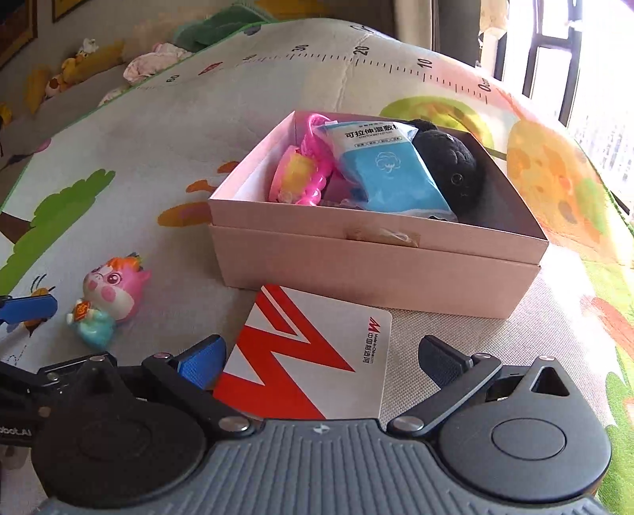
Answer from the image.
Of the pink box near (377, 261) and the black plush near (452, 170), the camera is farther from the black plush.
The distance between the lens and the blue wet-wipe pack near (384, 170) is 202 mm.
The distance between the lens and the red-and-white card near (312, 356) is 150 mm.
